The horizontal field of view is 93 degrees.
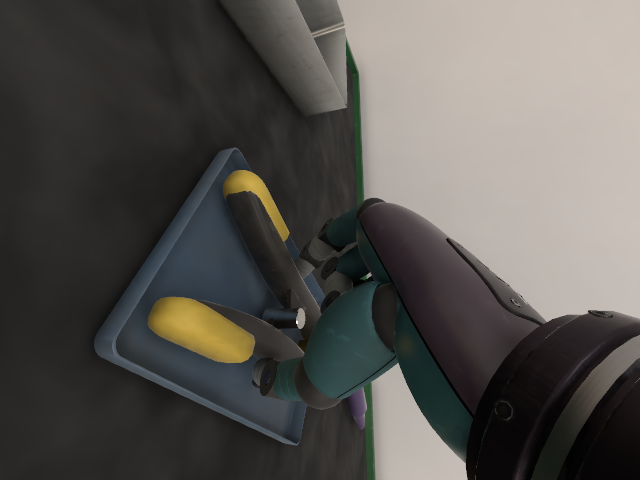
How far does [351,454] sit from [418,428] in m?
0.11

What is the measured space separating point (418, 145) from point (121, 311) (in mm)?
475

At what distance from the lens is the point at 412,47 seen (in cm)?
52.0

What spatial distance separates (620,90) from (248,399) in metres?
0.57

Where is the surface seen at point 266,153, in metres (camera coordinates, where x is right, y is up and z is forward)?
(-0.040, 0.065, 0.229)

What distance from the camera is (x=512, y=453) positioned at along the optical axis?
5.4cm

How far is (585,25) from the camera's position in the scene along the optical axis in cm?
42.9

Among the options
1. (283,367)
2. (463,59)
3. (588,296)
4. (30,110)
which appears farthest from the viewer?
(463,59)

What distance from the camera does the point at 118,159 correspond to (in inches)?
4.68

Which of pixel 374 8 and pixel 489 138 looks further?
pixel 374 8

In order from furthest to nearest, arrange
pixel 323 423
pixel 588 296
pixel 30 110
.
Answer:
pixel 588 296
pixel 323 423
pixel 30 110

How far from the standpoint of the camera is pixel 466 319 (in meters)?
0.08

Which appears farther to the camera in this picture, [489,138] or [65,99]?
[489,138]

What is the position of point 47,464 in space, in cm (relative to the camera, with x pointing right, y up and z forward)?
(-8.1, -6.7, 9.1)

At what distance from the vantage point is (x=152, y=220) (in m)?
0.13

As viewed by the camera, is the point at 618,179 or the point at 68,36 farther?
the point at 618,179

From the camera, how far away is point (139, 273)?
4.70 inches

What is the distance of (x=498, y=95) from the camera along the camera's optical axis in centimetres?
45.5

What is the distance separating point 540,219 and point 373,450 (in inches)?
15.35

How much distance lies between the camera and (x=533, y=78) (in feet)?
1.45

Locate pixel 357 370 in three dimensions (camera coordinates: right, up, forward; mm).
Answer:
(12, -43, 101)

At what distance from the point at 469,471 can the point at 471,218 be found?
425 millimetres

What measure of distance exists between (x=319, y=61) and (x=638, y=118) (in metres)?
0.44
